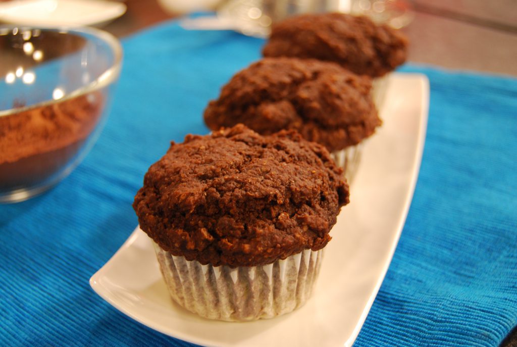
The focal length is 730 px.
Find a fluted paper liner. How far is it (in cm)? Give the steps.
Location: (241, 285)
Opposite edges: (168, 285), (312, 285)
Size in the image = 312 − 168 = 144 px
Physical size ≈ 5.4 cm
Distance = focal length × physical size / size in the image = 730 × 5.4 / 144 = 27.4 cm
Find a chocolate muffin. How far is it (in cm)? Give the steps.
Location: (241, 220)
Opposite edges: (160, 264), (338, 168)
Size in the image = √((338 − 160)² + (264 − 168)²) = 202 px
Physical size ≈ 7.4 cm
Distance = focal length × physical size / size in the image = 730 × 7.4 / 202 = 26.7 cm
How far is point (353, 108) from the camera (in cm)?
33.1
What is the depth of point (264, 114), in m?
0.323
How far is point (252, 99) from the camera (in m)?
0.333
